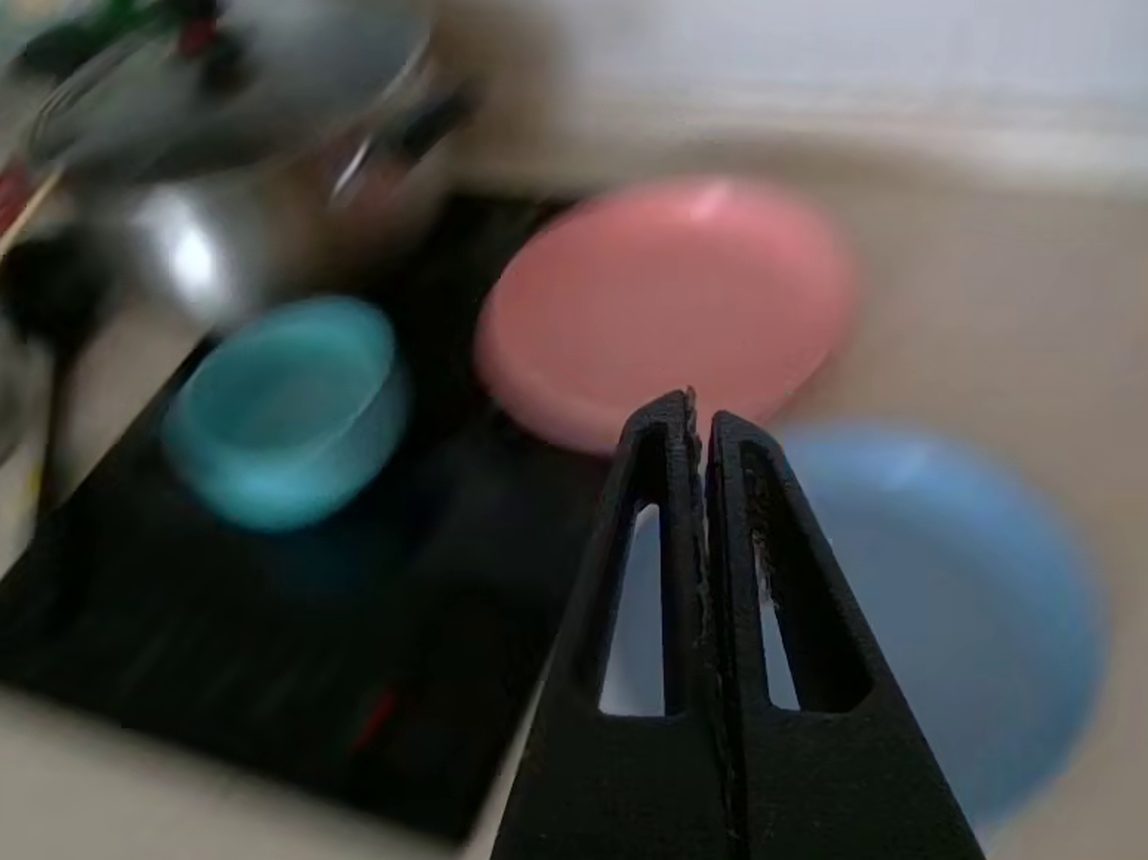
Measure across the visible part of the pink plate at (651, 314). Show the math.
True size ≈ 20.6 cm
Opposite edges: (477, 341), (855, 284)
Size in the image = sqrt((855 - 477)^2 + (341 - 284)^2) = 382 px
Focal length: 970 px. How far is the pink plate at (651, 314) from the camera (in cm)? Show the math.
Distance = focal length * true size / size in the image = 970 * 20.6 / 382 = 52.3 cm
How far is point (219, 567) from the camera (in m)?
0.491
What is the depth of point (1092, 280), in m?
0.493
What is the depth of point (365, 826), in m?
0.393
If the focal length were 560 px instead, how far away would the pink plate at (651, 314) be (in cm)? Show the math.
Distance = focal length * true size / size in the image = 560 * 20.6 / 382 = 30.2 cm
